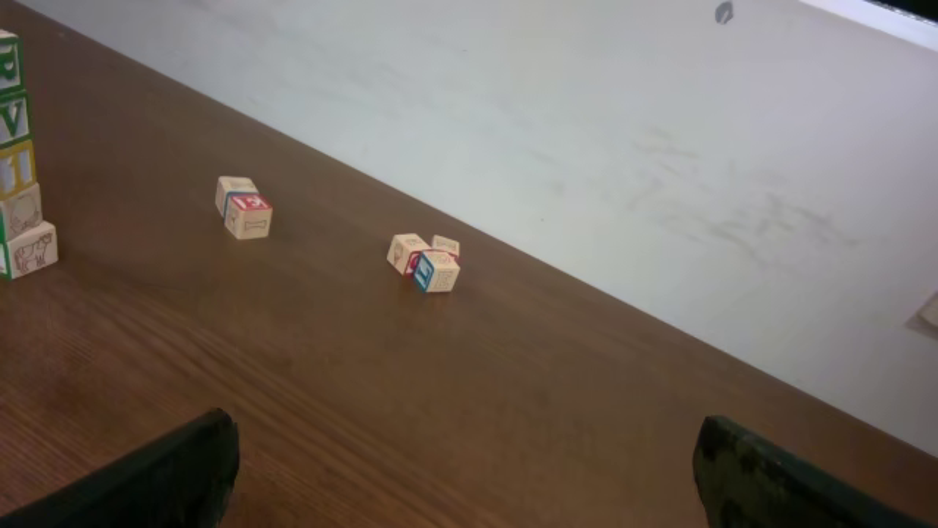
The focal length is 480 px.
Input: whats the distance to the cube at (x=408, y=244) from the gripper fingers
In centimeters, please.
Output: 39.1 centimetres
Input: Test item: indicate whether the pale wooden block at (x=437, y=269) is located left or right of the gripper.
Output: left
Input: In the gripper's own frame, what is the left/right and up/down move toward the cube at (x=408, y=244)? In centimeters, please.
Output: 5.9 centimetres to the left; 11.1 centimetres down
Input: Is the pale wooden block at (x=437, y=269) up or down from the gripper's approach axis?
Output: down
